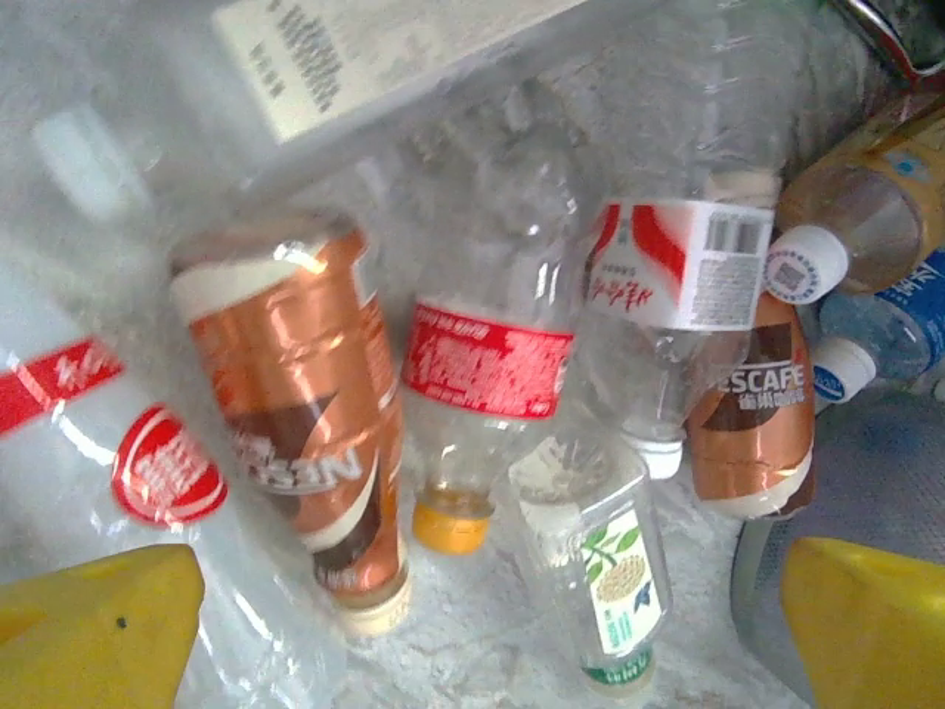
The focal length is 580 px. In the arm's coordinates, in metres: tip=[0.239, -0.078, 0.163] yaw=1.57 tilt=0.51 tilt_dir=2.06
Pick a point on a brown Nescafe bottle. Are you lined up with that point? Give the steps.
Brown Nescafe bottle: at (273, 294)
Where the gripper would land: (352, 412)
Error right in the picture ≈ -0.020 m
Error up in the picture ≈ 0.037 m
Picture right, in the arm's axes = (cos(yaw), sin(yaw)) = (cos(1.57), sin(1.57)) = (0.001, 1.000)
Picture up, in the arm's axes = (-sin(yaw), cos(yaw)) = (-1.000, 0.001)
Move = error right × picture right + error up × picture up = -0.020 × (0.001, 1.000) + 0.037 × (-1.000, 0.001) = (-0.037, -0.020) m
Goal = tip + move = (0.239, -0.078) + (-0.037, -0.020) = (0.202, -0.098) m
Length of the move = √((-0.037)² + (-0.020)²) = 0.042 m
Lined up (within 0.02 m)? 0.042 ≥ 0.02, so no
